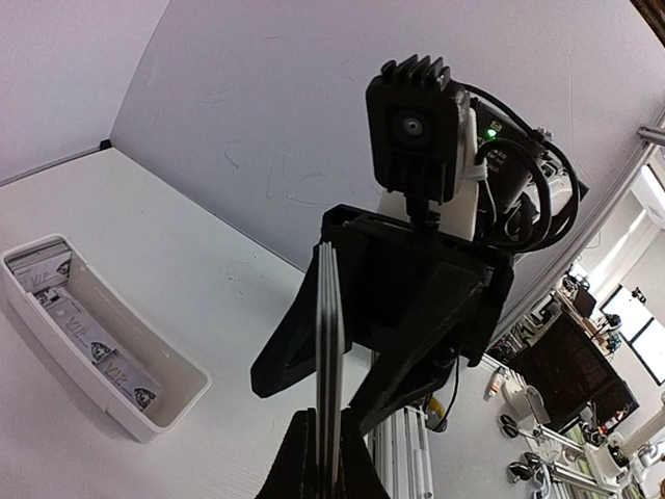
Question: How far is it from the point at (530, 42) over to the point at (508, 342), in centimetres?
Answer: 279.0 cm

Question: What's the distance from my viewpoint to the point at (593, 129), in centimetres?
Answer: 59.0 cm

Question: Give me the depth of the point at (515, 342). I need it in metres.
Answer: 2.806 m

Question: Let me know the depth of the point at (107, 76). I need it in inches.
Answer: 22.4 in

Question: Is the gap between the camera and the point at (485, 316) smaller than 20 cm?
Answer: yes

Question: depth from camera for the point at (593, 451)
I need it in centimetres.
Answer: 69.9 cm

